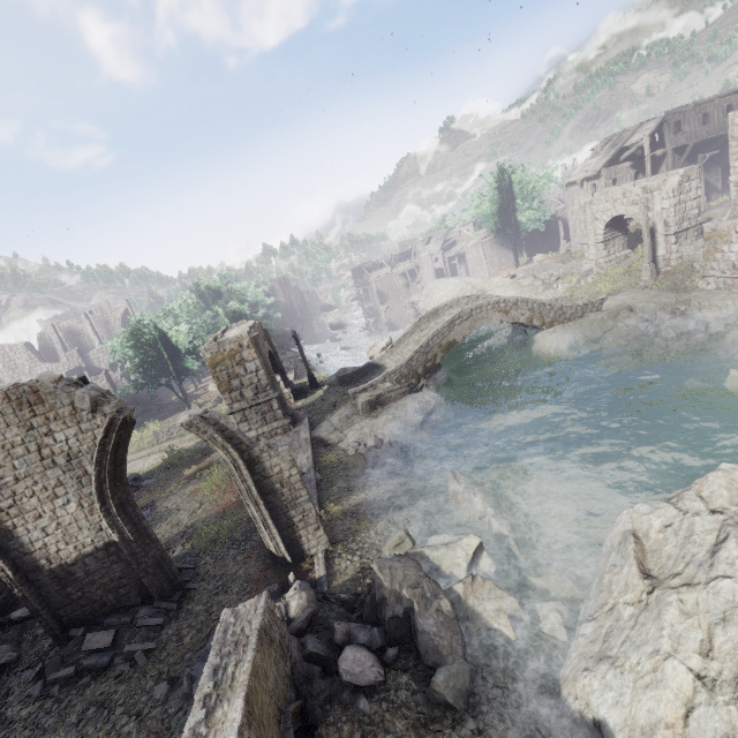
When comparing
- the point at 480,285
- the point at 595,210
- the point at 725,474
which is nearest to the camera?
the point at 725,474

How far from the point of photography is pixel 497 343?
30.7 metres

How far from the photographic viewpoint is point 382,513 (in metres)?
13.5

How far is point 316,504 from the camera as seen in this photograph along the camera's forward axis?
13.8 metres

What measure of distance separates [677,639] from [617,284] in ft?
94.1

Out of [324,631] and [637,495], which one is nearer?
[324,631]

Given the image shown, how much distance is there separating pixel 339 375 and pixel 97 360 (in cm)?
3607

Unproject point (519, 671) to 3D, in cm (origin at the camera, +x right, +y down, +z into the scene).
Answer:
(313, 629, 766)

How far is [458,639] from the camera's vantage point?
8.05 meters

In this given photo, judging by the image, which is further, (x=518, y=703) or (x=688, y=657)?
(x=518, y=703)

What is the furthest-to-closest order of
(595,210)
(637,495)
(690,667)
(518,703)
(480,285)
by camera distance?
1. (480,285)
2. (595,210)
3. (637,495)
4. (518,703)
5. (690,667)

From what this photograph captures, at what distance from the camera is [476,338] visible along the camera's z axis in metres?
34.0

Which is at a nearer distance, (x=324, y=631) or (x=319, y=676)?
(x=319, y=676)

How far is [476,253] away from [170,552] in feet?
181

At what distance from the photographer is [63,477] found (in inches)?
357

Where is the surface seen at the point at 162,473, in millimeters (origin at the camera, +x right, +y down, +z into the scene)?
(-11639, 5868, 20750)

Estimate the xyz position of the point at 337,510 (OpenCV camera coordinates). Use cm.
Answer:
(-116, 516, 1348)

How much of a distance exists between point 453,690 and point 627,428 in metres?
13.6

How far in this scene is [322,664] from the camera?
7809mm

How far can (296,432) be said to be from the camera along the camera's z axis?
2052cm

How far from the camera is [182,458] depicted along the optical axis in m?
22.0

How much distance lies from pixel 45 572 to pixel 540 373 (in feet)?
79.3

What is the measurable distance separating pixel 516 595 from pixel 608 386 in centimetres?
1380
